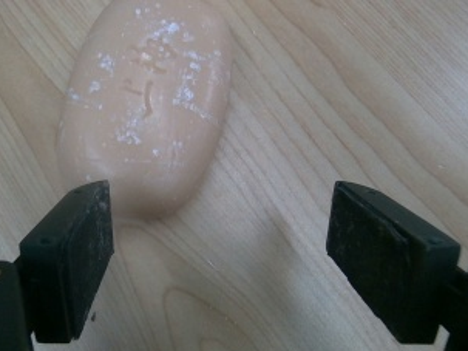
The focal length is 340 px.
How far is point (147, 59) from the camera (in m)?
0.114
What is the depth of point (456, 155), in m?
0.137
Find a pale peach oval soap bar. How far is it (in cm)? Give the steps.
Location: (141, 129)
Edge pixels: (69, 89), (223, 121)
Size in the image = sqrt((223 - 69)^2 + (121 - 89)^2) = 157 px
Real size: about 5.5 cm
Distance = focal length * real size / size in the image = 340 * 5.5 / 157 = 11.9 cm
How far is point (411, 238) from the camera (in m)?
0.067
